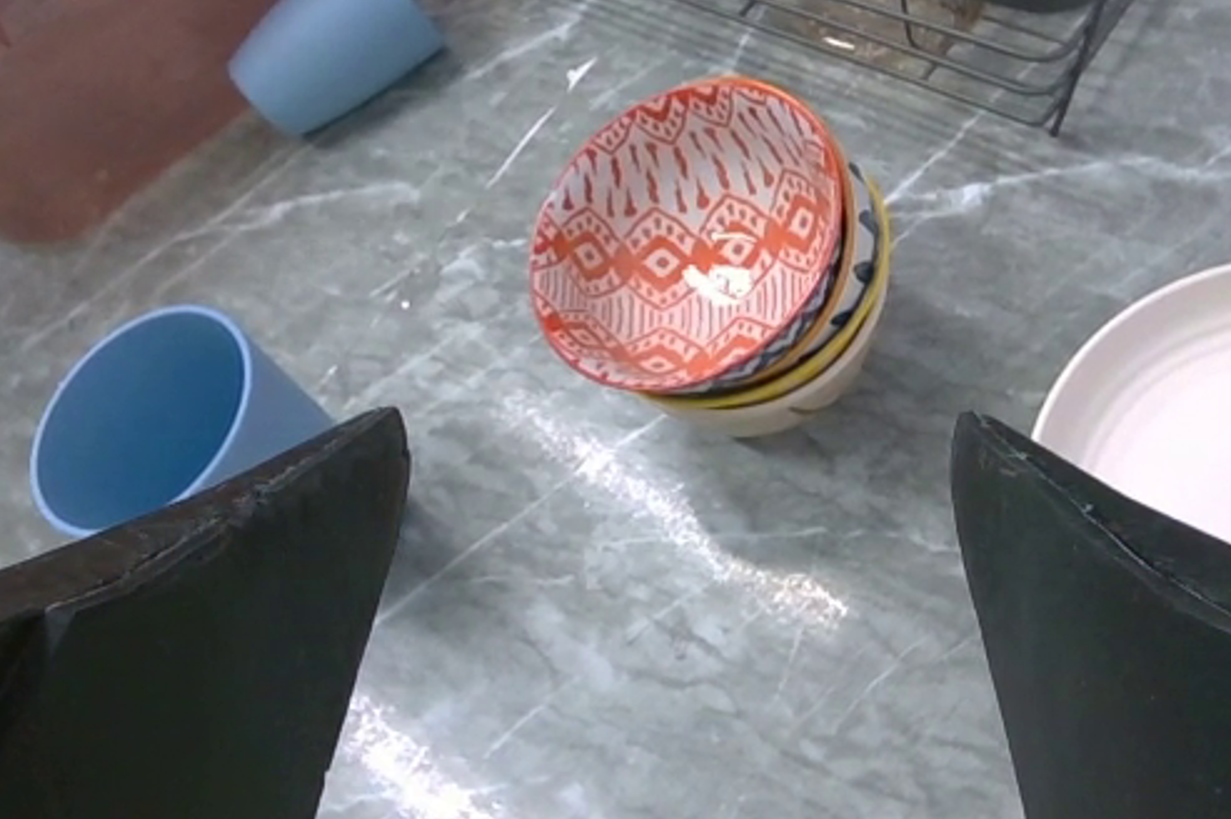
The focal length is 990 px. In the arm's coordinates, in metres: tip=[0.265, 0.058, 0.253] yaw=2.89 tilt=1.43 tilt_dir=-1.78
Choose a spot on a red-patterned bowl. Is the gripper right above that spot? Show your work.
Red-patterned bowl: at (685, 233)
Going straight down, the gripper lands at: (867, 712)
Offset right in the image ≈ -0.050 m
Offset up in the image ≈ 0.167 m
Image right, in the arm's axes = (cos(yaw), sin(yaw)) = (cos(2.89), sin(2.89)) = (-0.969, 0.249)
Image up, in the arm's axes = (-sin(yaw), cos(yaw)) = (-0.249, -0.969)
Move = offset right × image right + offset up × image up = -0.050 × (-0.969, 0.249) + 0.167 × (-0.249, -0.969) = (0.007, -0.174) m
New position = tip + move = (0.265, 0.058) + (0.007, -0.174) = (0.272, -0.116) m
Distance to move = √(0.007² + (-0.174)²) = 0.174 m
Lined up (within 0.02 m)? 0.174 ≥ 0.02, so no
